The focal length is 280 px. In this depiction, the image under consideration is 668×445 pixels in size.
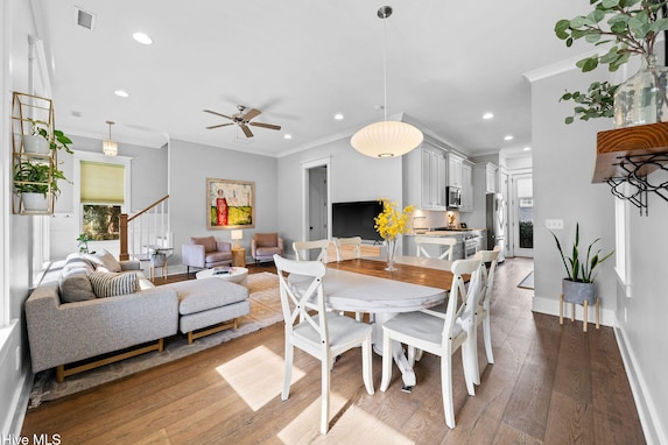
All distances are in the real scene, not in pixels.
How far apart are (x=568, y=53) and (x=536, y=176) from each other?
128 centimetres

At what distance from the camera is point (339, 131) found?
547 centimetres

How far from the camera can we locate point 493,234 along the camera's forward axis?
724 cm

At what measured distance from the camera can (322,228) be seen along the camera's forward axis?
7.45 meters

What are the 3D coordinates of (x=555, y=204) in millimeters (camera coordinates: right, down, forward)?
(2525, -217, 3273)

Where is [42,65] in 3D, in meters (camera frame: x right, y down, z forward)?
(-2.70, -1.46, 2.49)

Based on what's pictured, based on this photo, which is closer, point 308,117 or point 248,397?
point 248,397

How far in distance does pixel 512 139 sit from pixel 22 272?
24.8 feet

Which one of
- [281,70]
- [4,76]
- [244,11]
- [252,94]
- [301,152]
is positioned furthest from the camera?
[301,152]

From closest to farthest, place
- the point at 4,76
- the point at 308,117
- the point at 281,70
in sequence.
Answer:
the point at 4,76 → the point at 281,70 → the point at 308,117

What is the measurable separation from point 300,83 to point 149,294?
2849mm

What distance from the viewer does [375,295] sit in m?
1.67

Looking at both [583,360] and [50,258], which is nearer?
[583,360]

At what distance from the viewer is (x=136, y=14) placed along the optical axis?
223cm

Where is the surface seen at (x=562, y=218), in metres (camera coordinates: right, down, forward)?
(2.58, -0.06, 3.24)

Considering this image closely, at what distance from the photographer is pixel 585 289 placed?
293 centimetres

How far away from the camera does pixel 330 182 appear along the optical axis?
5.86 meters

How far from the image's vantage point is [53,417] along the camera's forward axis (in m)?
1.66

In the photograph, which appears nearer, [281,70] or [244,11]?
[244,11]

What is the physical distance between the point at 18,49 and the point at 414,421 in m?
3.45

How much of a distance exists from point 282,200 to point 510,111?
16.8ft

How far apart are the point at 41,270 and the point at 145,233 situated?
8.37 ft

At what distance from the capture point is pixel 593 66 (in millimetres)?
1125
